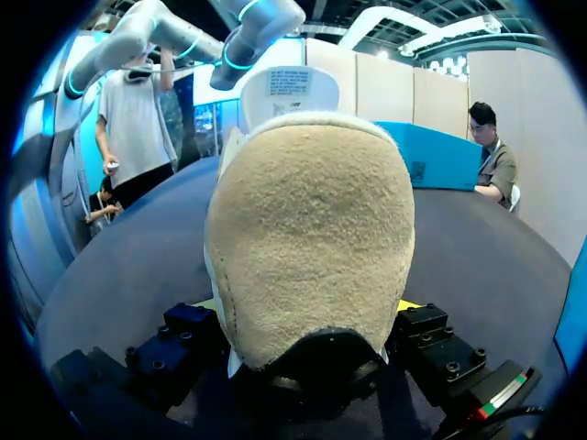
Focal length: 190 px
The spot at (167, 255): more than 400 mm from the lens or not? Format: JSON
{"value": false}
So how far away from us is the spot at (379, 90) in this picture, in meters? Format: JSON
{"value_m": 1.756}
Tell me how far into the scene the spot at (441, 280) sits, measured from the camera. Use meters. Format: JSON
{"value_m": 0.147}
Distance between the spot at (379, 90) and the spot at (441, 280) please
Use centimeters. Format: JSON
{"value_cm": 241.8}
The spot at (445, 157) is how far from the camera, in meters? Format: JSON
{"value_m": 0.349}
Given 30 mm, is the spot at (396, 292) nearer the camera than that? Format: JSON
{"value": false}
